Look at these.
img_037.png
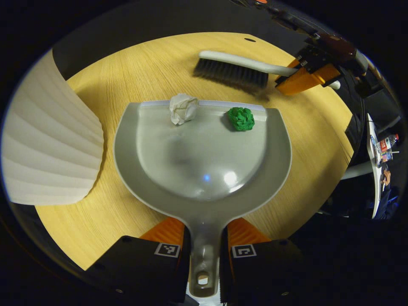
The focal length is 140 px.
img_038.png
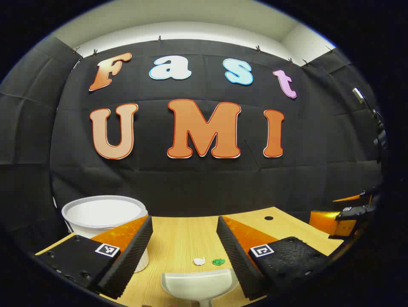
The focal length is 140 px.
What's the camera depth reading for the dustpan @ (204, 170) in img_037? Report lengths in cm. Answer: 15 cm.
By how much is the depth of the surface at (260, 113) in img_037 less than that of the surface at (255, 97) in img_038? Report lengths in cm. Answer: 60 cm.
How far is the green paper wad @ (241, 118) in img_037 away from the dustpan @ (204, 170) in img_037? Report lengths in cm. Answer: 8 cm.
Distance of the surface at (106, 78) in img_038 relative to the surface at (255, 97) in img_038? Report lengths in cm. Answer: 100 cm.
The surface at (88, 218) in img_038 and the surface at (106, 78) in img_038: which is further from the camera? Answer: The surface at (106, 78) in img_038.
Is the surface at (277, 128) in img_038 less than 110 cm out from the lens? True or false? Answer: True.
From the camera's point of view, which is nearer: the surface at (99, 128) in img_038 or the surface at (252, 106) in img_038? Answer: The surface at (99, 128) in img_038.
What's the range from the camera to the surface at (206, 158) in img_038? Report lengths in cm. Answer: 69 cm.
